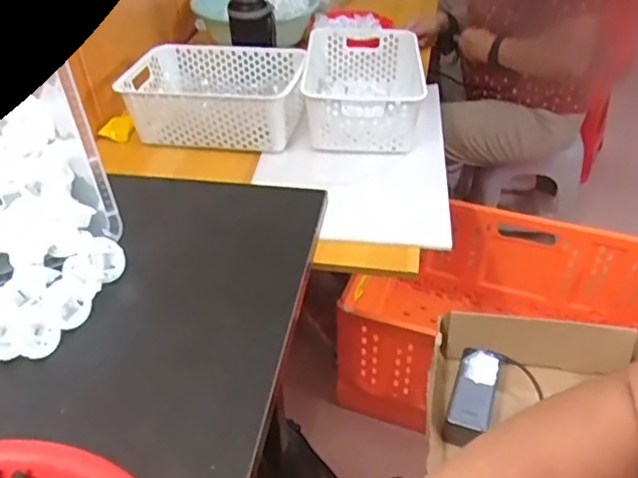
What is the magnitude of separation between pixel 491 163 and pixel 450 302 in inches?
13.98

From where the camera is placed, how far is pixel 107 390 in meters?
0.373

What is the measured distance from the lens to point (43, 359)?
1.235 ft

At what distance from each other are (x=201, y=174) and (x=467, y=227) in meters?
0.615

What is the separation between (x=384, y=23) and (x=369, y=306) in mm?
682

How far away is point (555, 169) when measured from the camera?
149.0cm

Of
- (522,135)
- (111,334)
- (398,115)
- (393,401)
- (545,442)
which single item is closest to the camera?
(545,442)

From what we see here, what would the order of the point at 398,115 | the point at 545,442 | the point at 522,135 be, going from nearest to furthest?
the point at 545,442
the point at 398,115
the point at 522,135

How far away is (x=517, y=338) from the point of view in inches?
32.52

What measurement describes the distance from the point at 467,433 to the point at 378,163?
1.578 ft

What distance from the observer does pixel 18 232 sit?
0.441 meters

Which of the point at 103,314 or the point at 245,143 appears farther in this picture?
the point at 245,143

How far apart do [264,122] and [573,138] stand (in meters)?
0.814

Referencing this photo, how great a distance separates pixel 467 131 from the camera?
51.38 inches

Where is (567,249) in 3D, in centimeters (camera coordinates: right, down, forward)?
(53.7, 2.3, 123.1)

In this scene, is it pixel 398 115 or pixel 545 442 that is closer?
pixel 545 442

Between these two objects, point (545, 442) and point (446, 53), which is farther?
point (446, 53)

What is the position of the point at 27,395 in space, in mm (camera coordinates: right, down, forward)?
(-178, 96, 363)

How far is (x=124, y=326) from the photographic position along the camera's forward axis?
0.405 meters

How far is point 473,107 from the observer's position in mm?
1280

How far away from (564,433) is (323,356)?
934 mm

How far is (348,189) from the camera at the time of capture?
1031mm

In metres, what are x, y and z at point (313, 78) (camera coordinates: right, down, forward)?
(-0.009, -0.322, 1.165)
